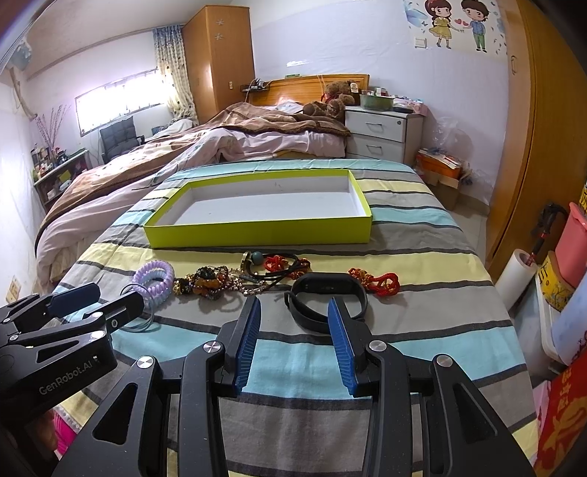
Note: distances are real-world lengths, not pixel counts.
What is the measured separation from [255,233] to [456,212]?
1.533m

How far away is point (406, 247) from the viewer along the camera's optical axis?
0.232m

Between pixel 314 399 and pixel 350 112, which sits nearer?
pixel 314 399

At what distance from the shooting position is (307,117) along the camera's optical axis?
4.333 feet

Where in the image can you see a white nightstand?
(383,134)

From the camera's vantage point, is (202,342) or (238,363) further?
(202,342)

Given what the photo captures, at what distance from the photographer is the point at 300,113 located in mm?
1400

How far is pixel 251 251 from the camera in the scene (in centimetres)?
24.9

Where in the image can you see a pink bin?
(576, 242)

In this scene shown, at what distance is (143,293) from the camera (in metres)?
0.186

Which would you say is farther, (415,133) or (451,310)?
(415,133)

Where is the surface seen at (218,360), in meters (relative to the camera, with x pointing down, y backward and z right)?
(0.044, -0.071, -0.027)

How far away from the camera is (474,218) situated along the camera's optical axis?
1180 millimetres

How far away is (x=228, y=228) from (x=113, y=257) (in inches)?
7.73

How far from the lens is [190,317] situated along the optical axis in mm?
179

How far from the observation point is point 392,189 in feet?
1.159

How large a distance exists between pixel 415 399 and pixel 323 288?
4.74 inches

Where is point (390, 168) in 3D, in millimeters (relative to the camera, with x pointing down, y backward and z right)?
(-149, -435, 204)

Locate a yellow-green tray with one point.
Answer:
(257,231)

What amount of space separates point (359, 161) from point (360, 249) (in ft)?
0.965

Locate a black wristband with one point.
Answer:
(326, 301)
